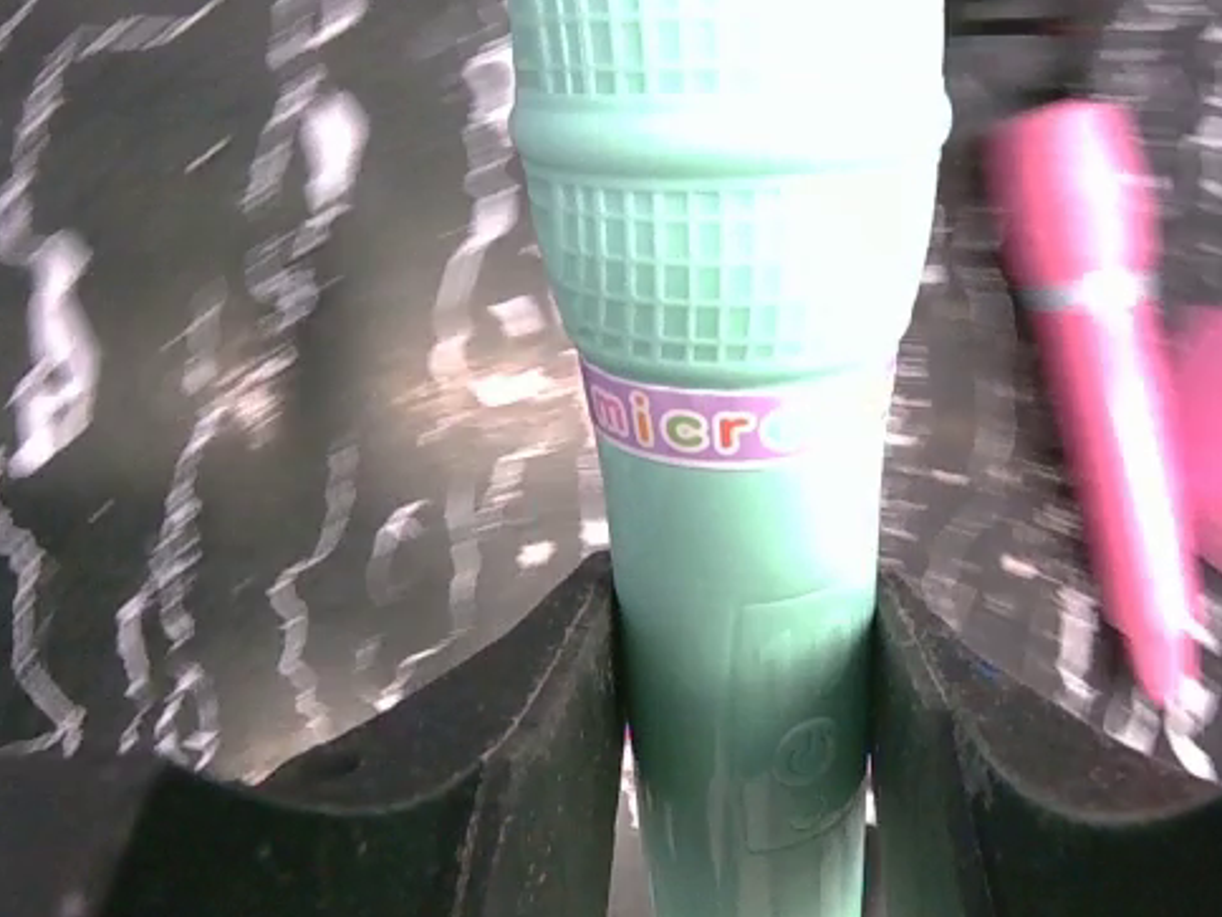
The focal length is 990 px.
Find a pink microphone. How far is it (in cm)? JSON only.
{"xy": [1069, 165], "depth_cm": 33.6}
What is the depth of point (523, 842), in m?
0.073
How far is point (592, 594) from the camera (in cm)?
12.3
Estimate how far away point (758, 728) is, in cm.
11.8
